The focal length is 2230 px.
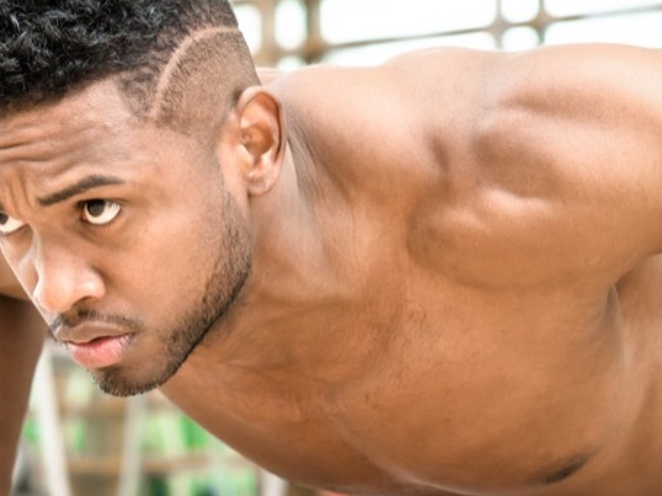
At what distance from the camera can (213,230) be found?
1.34m

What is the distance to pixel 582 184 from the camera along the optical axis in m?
1.38

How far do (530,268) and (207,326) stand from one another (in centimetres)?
22

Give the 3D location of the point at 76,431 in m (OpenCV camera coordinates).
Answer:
(-0.86, 0.62, 7.47)

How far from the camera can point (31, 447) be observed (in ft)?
22.3

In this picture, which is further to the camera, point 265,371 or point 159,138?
point 265,371

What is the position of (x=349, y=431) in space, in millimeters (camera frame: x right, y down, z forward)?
(13, 130, 1586)

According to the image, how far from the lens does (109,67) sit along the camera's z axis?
4.21 ft

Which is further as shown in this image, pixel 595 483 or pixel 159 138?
pixel 595 483

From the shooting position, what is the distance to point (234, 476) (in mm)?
7120

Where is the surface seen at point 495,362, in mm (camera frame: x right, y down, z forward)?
(111, 78, 1513)

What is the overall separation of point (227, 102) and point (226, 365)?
0.82 feet

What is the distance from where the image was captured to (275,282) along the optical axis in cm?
146

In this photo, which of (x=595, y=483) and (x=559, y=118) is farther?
(x=595, y=483)

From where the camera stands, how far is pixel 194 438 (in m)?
7.16

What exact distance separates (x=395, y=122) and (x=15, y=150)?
0.31m

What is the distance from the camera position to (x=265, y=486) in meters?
6.52

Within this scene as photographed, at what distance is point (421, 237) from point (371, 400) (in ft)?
0.47

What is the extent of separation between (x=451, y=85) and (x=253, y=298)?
0.63ft

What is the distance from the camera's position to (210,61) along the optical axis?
1.36 m

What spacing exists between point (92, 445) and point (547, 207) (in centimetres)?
615
